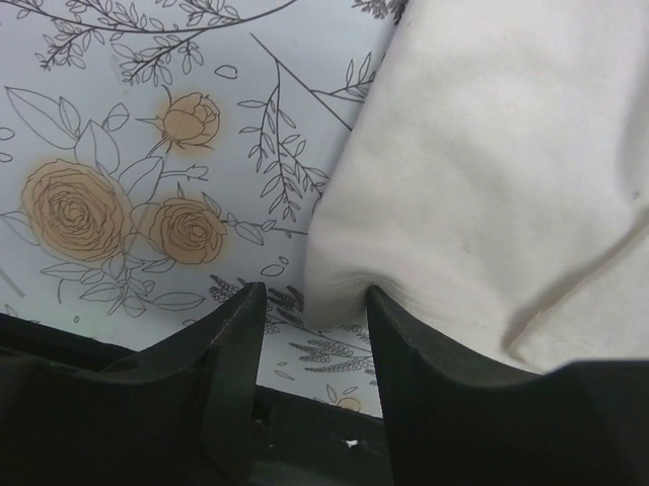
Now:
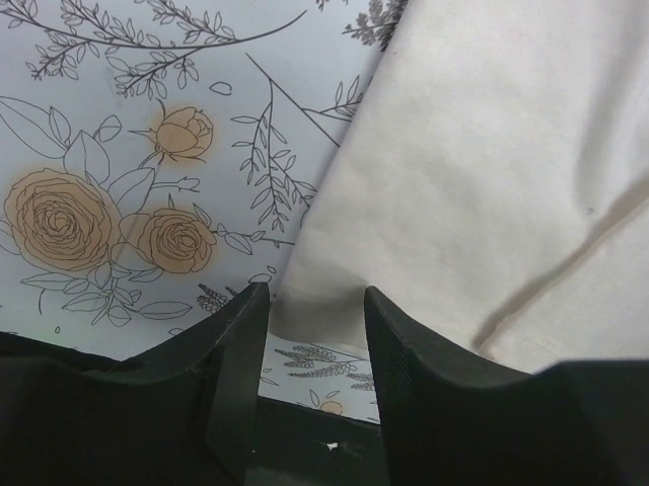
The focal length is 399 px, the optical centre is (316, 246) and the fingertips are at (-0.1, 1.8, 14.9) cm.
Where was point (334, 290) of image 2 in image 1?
[350, 281]
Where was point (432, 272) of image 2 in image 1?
[456, 262]
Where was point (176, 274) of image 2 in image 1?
[188, 265]
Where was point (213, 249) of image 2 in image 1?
[224, 239]
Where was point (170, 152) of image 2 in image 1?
[178, 140]
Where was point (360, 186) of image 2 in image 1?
[375, 171]
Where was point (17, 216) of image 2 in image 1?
[34, 207]
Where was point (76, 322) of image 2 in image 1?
[94, 312]
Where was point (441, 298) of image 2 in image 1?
[466, 290]
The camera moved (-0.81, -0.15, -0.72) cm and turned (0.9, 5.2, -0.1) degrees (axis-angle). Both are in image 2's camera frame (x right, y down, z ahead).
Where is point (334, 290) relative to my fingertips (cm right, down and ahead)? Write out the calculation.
In image 1: (350, 281)
Lens distortion: small
With the camera's turn undone = (350, 281) rotated by (-0.9, -5.2, 0.1) degrees = (314, 287)
Parallax in x = 314 - 334 = -20 px
Pixels from centre = 314 - 316 = -2 px
Depth = (focal length × move right - pixels from centre × move ahead) / parallax = (399 × (-0.81) - (-2) × (-0.72)) / (-20) = (-323.19 - 1.44) / (-20) = -324.63 / (-20) = 16.2 cm
Right of the camera = (x - centre x) × depth / focal length = (334 - 316) × 16.2 / 399 = 0.7 cm
Down from the camera = (y - centre y) × depth / focal length = (290 - 246) × 16.2 / 399 = 1.8 cm
Offset = (right, down, depth) - fingertips = (0.7, 1.8, 16.2) - (-0.1, 1.8, 14.9) = (0.8, 0.0, 1.3) cm
Between the fingers? maybe
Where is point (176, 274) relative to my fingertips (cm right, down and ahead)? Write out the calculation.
In image 1: (188, 265)
Lens distortion: small
With the camera's turn undone = (188, 265) rotated by (-0.9, -5.2, 0.1) degrees = (147, 272)
Parallax in x = 147 - 176 = -29 px
Pixels from centre = 147 - 316 = -169 px
Depth = (focal length × move right - pixels from centre × move ahead) / parallax = (399 × (-0.81) - (-169) × (-0.72)) / (-29) = (-323.19 - 121.68) / (-29) = -444.87 / (-29) = 15.3 cm
Right of the camera = (x - centre x) × depth / focal length = (176 - 316) × 15.3 / 399 = -5.4 cm
Down from the camera = (y - centre y) × depth / focal length = (274 - 246) × 15.3 / 399 = 1.1 cm
Offset = (right, down, depth) - fingertips = (-5.4, 1.1, 15.3) - (-0.1, 1.8, 14.9) = (-5.3, -0.7, 0.4) cm
Between the fingers? no
